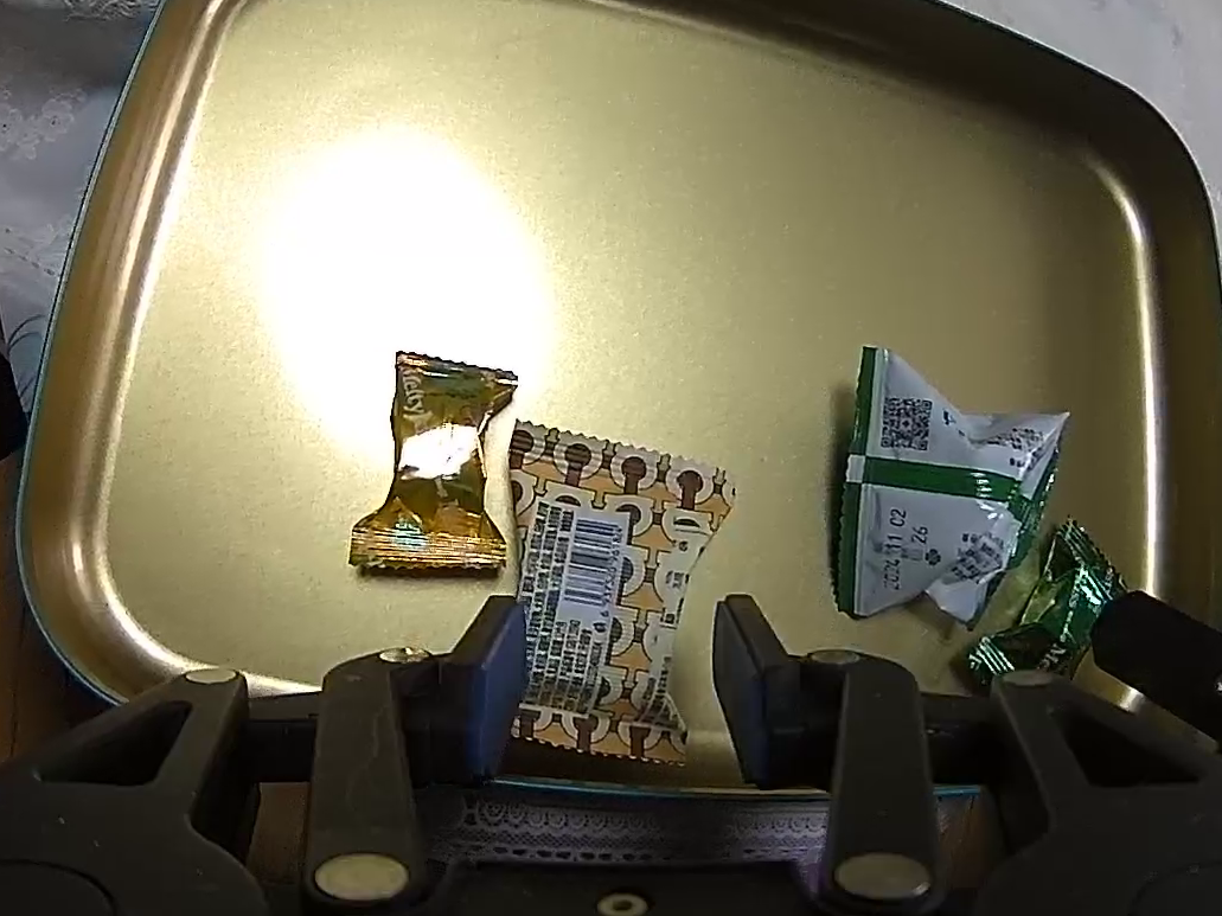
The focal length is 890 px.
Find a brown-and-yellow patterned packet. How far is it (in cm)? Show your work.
Pixel: (614, 524)
Opposite edges: (567, 748), (627, 444)
Apparent size = sqrt((627 - 567)^2 + (748 - 444)^2) = 310 px
Actual size: about 7.1 cm
Depth = focal length * actual size / apparent size = 890 * 7.1 / 310 = 20.4 cm
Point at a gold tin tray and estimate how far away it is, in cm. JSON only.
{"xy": [647, 165], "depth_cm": 23.1}
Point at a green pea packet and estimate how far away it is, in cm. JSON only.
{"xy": [944, 491], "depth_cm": 20.3}
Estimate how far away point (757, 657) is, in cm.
12.0
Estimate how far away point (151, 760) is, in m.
0.080
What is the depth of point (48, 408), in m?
0.167
